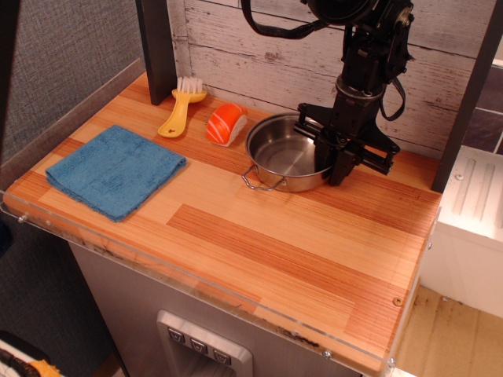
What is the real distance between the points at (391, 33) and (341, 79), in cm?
6.3
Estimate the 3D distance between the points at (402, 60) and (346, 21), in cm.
11.0
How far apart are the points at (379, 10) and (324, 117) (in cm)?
13.0
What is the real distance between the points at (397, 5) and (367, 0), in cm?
5.9
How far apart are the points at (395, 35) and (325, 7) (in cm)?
8.0
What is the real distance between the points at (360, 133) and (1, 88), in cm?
33.9
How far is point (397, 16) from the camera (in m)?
0.341
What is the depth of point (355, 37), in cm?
39.5
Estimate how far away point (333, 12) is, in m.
0.295
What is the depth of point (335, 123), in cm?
42.9
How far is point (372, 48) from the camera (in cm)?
38.3
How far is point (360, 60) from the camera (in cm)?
38.1
